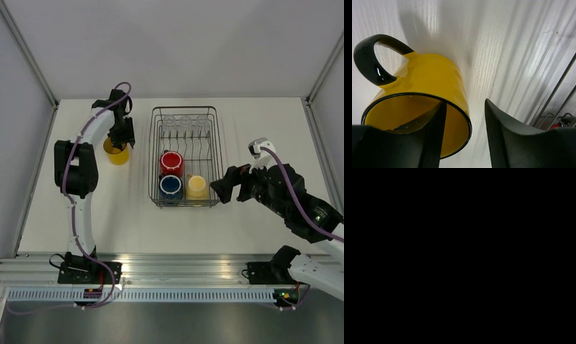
Q1. Could you work out how far sideways the hand has to go to line up with the orange-yellow mug located at (429, 77)? Answer in a sentence.
A1. Relative to the jaws, the side-to-side position of the orange-yellow mug located at (429, 77) is 2.8 cm left.

Q2. What depth does the camera see the orange-yellow mug located at (429, 77) at? Answer in a sentence.
A2. The scene depth at the orange-yellow mug located at (429, 77) is 11.0 cm.

